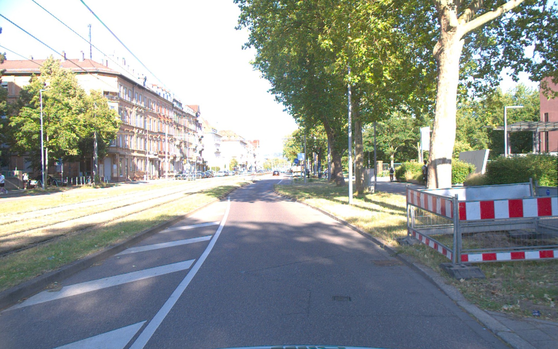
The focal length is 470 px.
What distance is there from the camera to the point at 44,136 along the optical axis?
44.0m

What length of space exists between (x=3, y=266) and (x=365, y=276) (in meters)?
5.95

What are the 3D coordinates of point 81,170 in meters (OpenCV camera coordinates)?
(-32.53, -0.13, 75.61)

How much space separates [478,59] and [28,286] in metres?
18.0

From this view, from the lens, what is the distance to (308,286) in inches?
257

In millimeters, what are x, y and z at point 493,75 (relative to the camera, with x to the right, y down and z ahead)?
(8173, -3553, 18247)

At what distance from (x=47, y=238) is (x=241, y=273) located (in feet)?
21.5

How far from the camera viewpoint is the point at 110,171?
7191 cm

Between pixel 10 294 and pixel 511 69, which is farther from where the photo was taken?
pixel 511 69

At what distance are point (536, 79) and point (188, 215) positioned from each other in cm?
1357

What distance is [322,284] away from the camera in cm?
658

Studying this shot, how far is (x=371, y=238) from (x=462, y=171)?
959 inches

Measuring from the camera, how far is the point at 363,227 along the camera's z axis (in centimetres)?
1263

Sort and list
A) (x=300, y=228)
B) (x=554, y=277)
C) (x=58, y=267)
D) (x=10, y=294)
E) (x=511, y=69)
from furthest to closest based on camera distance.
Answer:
(x=511, y=69)
(x=300, y=228)
(x=58, y=267)
(x=554, y=277)
(x=10, y=294)

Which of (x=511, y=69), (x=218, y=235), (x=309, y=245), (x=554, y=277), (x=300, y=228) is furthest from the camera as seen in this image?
(x=511, y=69)

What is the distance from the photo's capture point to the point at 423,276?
7089 mm

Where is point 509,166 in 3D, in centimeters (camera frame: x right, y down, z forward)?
(1057, -25, 2194)

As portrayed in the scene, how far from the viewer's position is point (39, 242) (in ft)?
34.9

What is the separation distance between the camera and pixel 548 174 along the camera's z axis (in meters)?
20.6

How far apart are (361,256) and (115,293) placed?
4.62 m

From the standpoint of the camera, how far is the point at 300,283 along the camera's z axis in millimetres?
6622

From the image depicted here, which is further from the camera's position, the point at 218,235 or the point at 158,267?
the point at 218,235

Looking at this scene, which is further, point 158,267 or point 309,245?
point 309,245
